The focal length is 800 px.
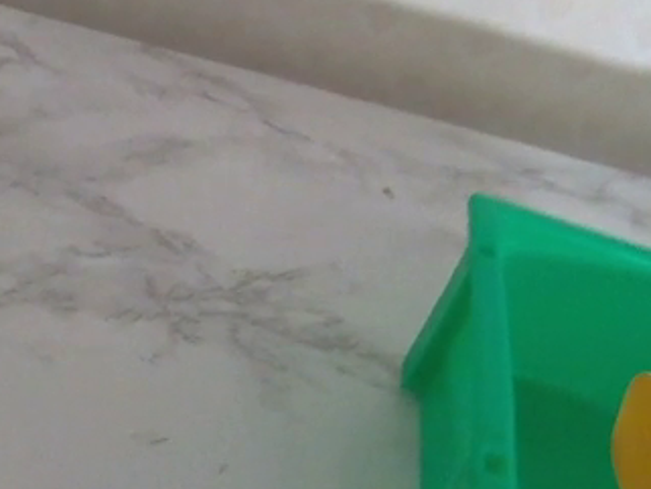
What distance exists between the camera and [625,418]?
0.334 feet

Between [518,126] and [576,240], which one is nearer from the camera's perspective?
[576,240]

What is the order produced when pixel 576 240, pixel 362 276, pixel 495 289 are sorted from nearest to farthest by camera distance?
1. pixel 495 289
2. pixel 576 240
3. pixel 362 276

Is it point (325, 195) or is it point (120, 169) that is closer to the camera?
point (120, 169)

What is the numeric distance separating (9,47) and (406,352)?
281 mm

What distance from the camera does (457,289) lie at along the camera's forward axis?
29.9cm

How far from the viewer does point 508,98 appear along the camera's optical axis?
53.2cm

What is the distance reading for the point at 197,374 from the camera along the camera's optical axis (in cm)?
31.3

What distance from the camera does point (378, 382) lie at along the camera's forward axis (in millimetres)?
340

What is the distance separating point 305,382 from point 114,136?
6.63 inches

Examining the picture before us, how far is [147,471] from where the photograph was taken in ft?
0.91

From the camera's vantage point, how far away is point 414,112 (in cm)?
54.1

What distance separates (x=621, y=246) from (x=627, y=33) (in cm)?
23.2

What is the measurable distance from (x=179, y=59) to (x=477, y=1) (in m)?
0.19

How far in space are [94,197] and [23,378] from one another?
108 millimetres

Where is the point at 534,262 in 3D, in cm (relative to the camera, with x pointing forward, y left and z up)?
(32.0, -7.9, -0.6)

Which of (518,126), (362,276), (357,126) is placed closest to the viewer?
(362,276)

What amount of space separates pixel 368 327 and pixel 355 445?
0.203 ft

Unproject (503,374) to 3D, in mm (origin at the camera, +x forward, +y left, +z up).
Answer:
(252, -52, -38)

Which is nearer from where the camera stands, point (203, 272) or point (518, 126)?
point (203, 272)

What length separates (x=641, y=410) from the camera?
0.10 metres

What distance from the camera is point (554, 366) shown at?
353 millimetres

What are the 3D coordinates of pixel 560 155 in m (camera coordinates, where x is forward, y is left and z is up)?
(0.528, -0.148, 0.058)
